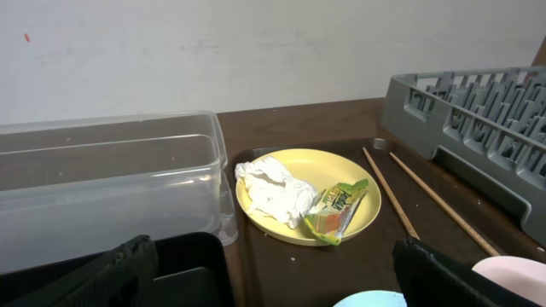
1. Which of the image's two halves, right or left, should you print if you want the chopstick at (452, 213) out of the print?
Left.
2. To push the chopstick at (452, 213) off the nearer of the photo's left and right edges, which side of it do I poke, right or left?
Left.
